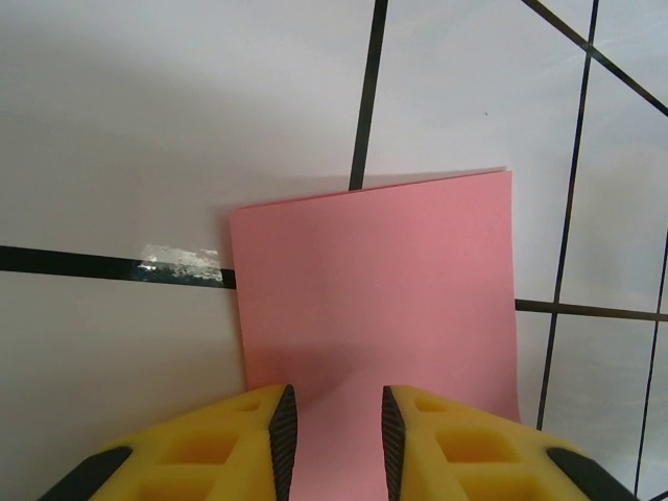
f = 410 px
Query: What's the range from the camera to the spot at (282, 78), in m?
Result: Estimated at 0.089 meters.
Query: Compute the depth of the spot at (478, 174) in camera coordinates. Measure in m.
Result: 0.124 meters from the camera.
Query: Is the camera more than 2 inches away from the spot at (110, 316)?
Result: yes
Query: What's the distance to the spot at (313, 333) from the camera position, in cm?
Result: Somewhere near 9.7 centimeters.
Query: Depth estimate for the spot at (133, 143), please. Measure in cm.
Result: Maybe 7.4 centimeters.
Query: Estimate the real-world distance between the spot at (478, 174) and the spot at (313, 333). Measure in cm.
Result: That's roughly 7.0 centimeters.
